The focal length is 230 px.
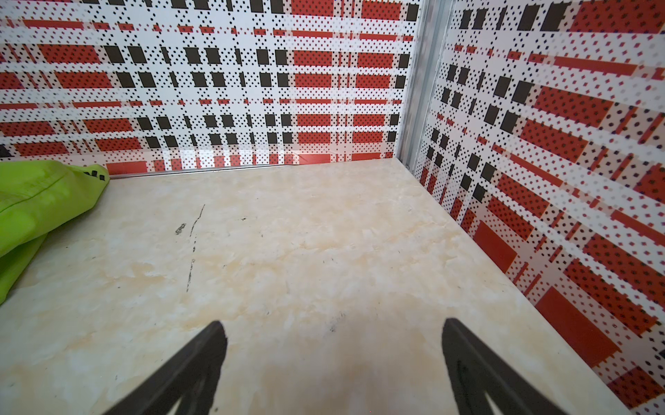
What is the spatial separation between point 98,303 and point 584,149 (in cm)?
48.9

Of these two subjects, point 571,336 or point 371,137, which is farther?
point 371,137

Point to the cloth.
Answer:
(39, 201)

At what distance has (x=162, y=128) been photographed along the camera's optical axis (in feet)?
1.41

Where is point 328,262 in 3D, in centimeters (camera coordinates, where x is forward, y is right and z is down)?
(27.0, -0.9, 6.4)

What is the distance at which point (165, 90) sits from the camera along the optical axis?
396 mm

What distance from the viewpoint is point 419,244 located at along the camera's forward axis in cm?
29.7

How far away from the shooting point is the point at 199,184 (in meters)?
0.39

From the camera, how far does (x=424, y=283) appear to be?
253mm

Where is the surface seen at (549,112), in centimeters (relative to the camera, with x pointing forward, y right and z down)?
(25.3, 23.2, -9.2)

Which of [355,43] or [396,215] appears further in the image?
[355,43]

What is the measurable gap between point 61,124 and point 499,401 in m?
0.63

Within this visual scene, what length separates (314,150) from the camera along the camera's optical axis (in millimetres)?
498

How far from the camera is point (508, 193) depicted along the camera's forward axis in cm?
30.9

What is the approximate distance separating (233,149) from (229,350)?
0.38m

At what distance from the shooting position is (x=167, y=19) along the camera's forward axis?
1.132 ft

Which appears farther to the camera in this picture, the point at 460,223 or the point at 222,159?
the point at 222,159

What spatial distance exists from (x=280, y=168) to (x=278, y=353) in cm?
31.1
